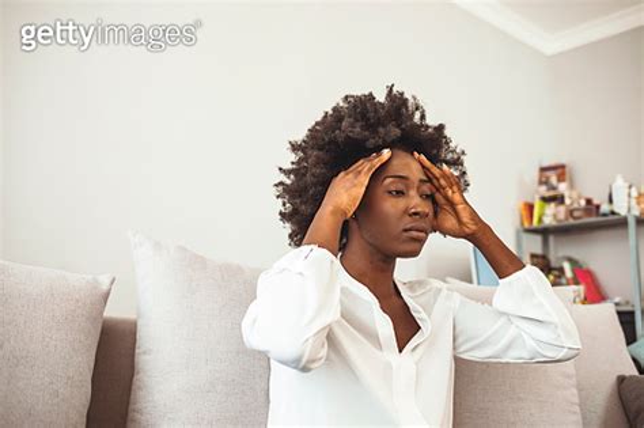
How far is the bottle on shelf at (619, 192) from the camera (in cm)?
365.8
